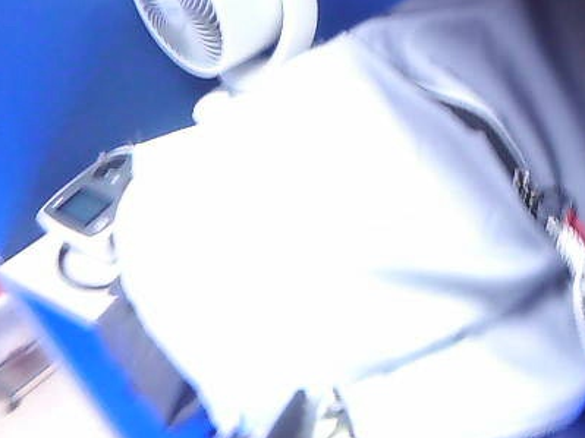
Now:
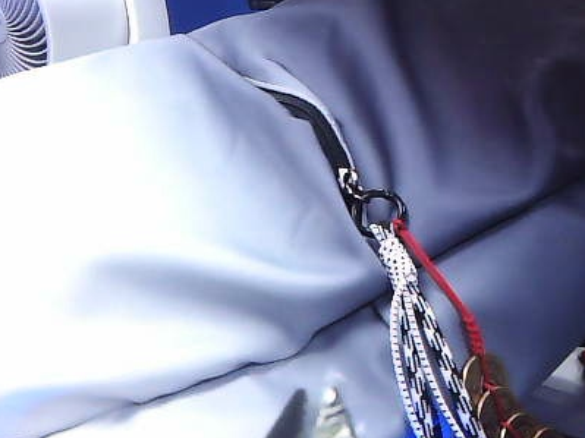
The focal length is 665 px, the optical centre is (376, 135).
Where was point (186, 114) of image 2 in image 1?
[377, 124]
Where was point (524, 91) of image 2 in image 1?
out of view
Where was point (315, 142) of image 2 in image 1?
[492, 151]
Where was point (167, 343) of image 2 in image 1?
[409, 319]
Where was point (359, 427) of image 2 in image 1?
[561, 374]
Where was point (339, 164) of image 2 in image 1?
[513, 165]
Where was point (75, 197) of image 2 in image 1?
[315, 210]
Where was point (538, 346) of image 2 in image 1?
out of view
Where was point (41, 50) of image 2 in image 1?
[215, 30]
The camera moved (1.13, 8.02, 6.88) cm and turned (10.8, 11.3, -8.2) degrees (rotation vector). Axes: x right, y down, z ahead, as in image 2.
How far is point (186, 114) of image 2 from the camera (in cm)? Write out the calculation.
Match in image 1: (377, 124)
Lens distortion: small
Without the rotation = (377, 124) rotated by (-10.8, -11.3, 8.2) degrees = (236, 242)
Shift in y = 242 − 114 = 128 px
Pixels from centre = 242 − 135 = 107 px
Depth = (focal length × move down − pixels from centre × move ahead) / shift = (665 × 8.02 − 107 × 6.88) / 128 = (5333.3 − 736.16) / 128 = 4597.14 / 128 = 35.9 cm
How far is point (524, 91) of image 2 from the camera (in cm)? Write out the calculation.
Match in image 1: out of view, so can't triangulate
Depth by eye ≈ 31.8 cm
